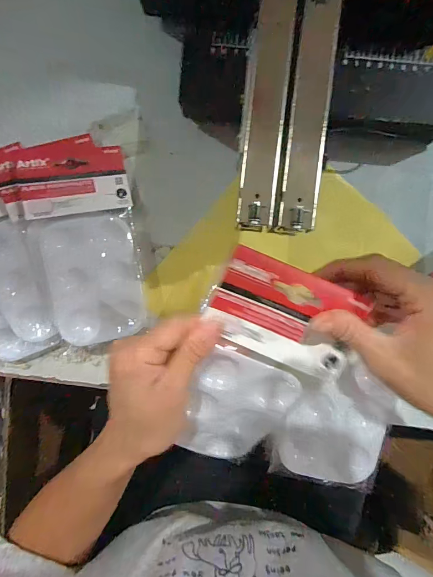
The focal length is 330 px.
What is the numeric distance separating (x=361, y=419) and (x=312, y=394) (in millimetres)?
48

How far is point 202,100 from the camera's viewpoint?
303 millimetres

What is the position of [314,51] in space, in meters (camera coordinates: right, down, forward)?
(0.068, -0.165, 0.230)

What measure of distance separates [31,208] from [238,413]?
0.264m

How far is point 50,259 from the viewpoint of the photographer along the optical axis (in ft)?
1.058

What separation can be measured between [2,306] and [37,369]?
0.083m

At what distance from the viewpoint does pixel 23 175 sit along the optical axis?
1.024 feet

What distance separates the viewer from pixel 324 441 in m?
0.290

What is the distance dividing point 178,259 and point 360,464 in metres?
0.259

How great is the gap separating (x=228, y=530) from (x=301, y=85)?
353 mm

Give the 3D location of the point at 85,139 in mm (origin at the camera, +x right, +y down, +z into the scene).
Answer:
(-132, -150, 333)

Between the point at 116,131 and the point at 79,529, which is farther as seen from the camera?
the point at 116,131

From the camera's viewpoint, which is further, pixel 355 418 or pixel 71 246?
pixel 71 246

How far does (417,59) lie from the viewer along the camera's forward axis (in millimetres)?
283

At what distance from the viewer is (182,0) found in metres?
0.264

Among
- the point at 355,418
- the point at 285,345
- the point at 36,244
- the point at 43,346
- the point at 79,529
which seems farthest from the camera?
the point at 43,346

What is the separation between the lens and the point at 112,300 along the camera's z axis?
1.113ft

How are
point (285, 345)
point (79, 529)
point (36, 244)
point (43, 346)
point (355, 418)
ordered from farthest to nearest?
point (43, 346) → point (36, 244) → point (355, 418) → point (79, 529) → point (285, 345)

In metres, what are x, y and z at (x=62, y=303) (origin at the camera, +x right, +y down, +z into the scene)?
(-0.152, 0.015, 0.328)

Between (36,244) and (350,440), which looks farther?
(36,244)

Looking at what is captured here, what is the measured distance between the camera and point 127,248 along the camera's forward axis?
0.340m

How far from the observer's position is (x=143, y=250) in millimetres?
346

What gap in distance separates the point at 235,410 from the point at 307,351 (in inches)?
3.09
